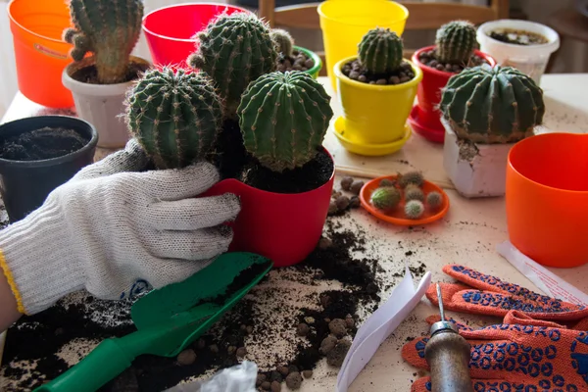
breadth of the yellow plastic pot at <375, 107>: 12.1 centimetres.
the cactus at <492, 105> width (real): 12.1 centimetres.
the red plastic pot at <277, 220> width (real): 13.6 centimetres.
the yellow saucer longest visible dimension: 8.9 centimetres.
